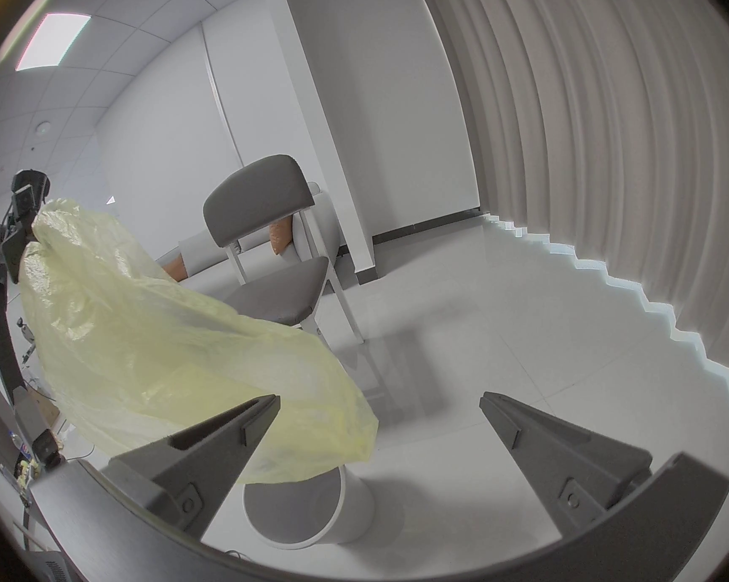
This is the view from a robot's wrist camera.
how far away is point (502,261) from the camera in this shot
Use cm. 112.3
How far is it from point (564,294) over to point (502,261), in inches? 17.3
